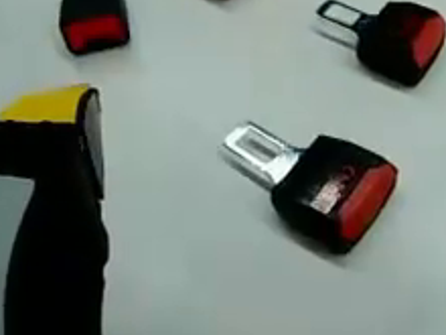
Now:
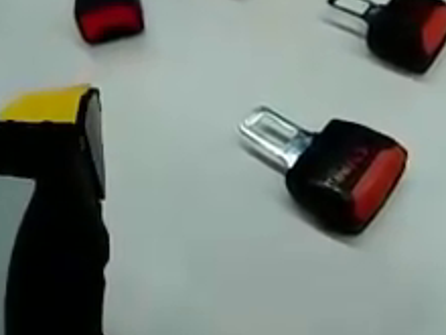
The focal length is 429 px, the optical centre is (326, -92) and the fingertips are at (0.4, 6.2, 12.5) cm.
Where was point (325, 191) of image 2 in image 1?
[311, 211]
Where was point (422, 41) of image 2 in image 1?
[413, 54]
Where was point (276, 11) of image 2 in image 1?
[265, 21]
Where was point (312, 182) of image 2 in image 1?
[298, 200]
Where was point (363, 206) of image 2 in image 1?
[351, 225]
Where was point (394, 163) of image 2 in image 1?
[383, 181]
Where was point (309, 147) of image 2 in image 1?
[295, 163]
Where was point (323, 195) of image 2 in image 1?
[309, 215]
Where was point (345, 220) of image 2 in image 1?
[332, 239]
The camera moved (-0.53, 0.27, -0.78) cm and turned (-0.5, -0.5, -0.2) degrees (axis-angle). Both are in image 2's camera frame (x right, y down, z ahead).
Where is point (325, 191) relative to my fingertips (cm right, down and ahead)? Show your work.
Match in image 1: (311, 211)
Lens distortion: too large to triangulate
Depth by eye ~ 16.8 cm
Right of the camera ~ -0.1 cm
Down from the camera ~ 13.2 cm
From the fingertips = (right, down, depth) - fingertips = (-0.1, 13.2, 16.8) - (0.4, 6.2, 12.5) = (-0.5, 7.0, 4.3) cm
If I closed now, would that point be between the fingertips? no
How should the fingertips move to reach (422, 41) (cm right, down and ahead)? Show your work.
Match in image 1: (413, 54)
Lens distortion: too large to triangulate
Depth by eye ~ 26.0 cm
Right of the camera ~ 6.1 cm
Down from the camera ~ 8.5 cm
From the fingertips = (right, down, depth) - fingertips = (6.1, 8.5, 26.0) - (0.4, 6.2, 12.5) = (5.7, 2.3, 13.5) cm
If I closed now, would that point be between the fingertips? no
